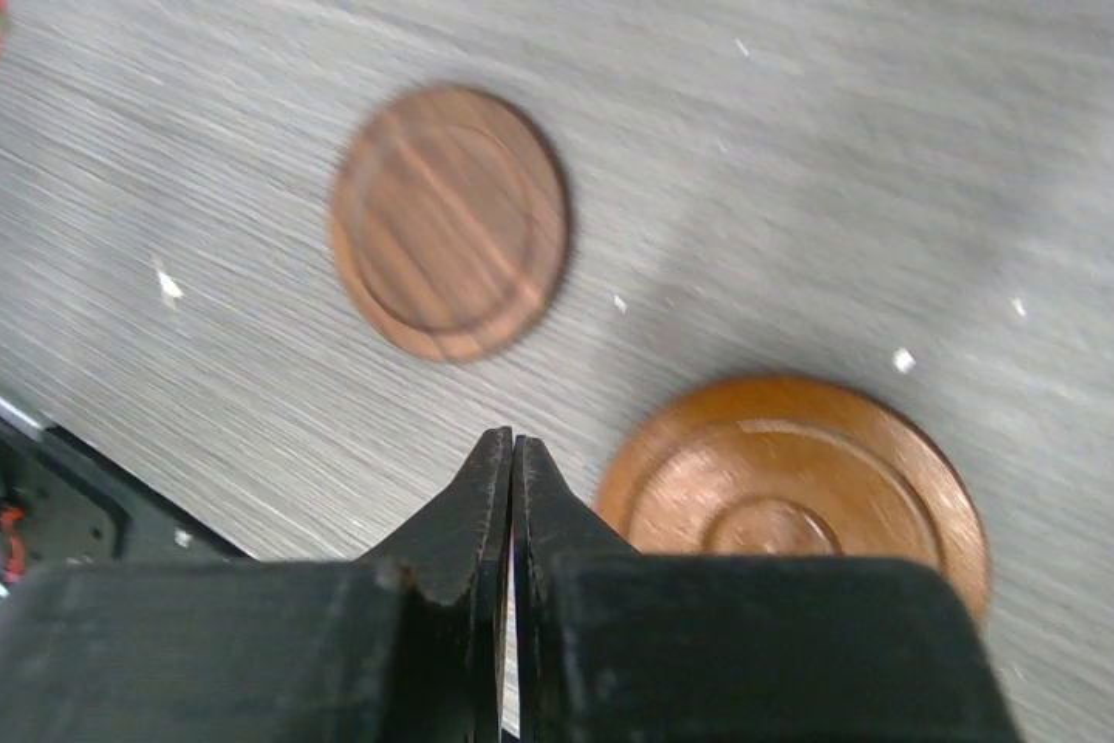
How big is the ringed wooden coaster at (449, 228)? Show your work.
Physical span ≈ 8.8 cm
Edge pixels: (448, 87), (448, 359)
Apparent span = 359 - 87 = 272 px
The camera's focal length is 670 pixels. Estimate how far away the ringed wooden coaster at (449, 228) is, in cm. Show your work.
Distance from the camera = focal length · physical span / apparent span = 670 · 8.8 / 272 = 21.7 cm
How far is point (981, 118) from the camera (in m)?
0.164
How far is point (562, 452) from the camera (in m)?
0.228
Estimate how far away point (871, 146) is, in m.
0.174
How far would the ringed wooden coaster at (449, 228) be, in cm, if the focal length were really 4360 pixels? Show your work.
Distance from the camera = focal length · physical span / apparent span = 4360 · 8.8 / 272 = 141.1 cm
